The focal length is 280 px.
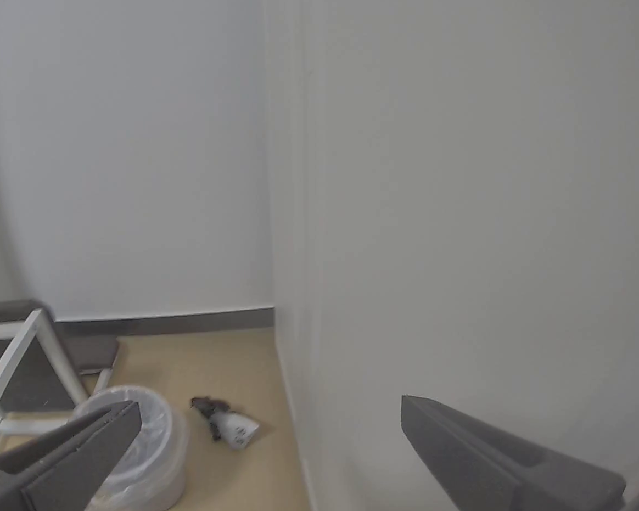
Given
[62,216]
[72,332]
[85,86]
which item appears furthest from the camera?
[72,332]

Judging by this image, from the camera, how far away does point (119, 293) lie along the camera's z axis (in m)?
0.87

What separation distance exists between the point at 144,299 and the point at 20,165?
0.67 m

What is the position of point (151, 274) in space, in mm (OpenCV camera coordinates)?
(-588, 65, 881)

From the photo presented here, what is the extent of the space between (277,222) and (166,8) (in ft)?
2.43

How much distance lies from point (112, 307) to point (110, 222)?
34.3 centimetres

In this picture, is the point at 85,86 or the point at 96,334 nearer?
the point at 85,86

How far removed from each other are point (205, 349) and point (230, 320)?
149 mm

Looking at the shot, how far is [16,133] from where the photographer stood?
1.827ft

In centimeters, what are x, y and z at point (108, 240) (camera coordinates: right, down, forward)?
(-71.0, -5.7, 79.3)

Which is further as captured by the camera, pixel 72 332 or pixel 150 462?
pixel 72 332

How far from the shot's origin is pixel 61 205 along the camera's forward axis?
69.7 cm

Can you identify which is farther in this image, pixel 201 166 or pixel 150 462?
pixel 201 166

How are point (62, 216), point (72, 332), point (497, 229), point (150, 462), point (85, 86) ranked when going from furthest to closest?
point (72, 332) → point (62, 216) → point (85, 86) → point (150, 462) → point (497, 229)

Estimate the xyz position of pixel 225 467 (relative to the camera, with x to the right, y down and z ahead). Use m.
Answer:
(-0.210, 0.522, 0.565)

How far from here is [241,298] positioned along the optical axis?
1014 millimetres

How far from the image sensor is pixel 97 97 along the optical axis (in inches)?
24.68

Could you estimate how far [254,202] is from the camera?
0.90 metres

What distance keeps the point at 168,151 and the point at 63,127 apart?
37.1 centimetres

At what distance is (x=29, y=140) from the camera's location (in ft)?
1.92

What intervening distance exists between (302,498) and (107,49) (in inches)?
52.04

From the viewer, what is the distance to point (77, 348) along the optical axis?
32.33 inches

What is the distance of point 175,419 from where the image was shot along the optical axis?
0.45 metres
